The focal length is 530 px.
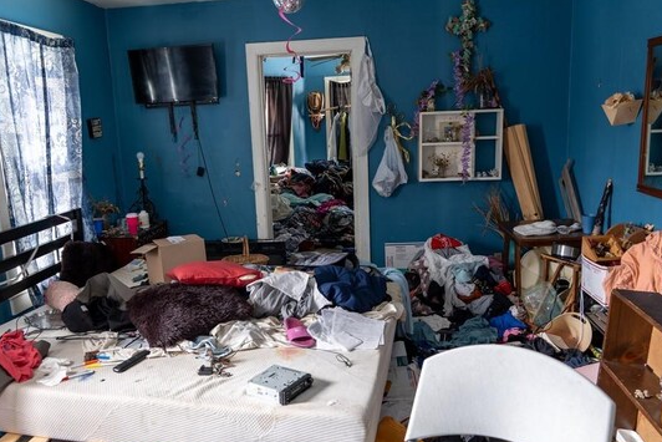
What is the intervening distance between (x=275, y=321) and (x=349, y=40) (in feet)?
8.46

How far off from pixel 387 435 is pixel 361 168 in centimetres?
265

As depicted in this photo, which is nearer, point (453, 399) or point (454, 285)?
point (453, 399)

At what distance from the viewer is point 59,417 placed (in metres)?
1.95

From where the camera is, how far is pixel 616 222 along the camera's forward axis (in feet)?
11.0

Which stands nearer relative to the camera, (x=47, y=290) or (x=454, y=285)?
(x=47, y=290)

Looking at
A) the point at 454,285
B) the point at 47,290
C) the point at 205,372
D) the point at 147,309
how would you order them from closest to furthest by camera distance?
the point at 205,372, the point at 147,309, the point at 47,290, the point at 454,285

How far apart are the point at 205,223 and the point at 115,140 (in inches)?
41.8

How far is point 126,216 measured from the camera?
14.0ft

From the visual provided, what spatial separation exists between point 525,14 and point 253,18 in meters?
2.13

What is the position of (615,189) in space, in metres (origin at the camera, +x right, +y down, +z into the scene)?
(1.78, -0.19, 3.37)

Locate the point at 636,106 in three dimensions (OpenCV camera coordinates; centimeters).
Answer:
(171, -64, 301)

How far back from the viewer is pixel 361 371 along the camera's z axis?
2062mm

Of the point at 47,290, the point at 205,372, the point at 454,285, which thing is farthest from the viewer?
the point at 454,285

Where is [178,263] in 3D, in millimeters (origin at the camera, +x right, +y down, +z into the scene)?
(-963, 267, 3281)

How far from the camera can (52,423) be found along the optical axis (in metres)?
1.96

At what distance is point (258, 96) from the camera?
4.38m

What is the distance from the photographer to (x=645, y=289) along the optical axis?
8.23ft

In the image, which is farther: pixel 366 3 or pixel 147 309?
pixel 366 3

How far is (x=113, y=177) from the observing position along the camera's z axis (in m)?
4.47

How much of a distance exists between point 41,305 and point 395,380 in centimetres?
223

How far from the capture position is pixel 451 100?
4.24m

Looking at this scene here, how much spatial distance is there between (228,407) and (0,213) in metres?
2.14
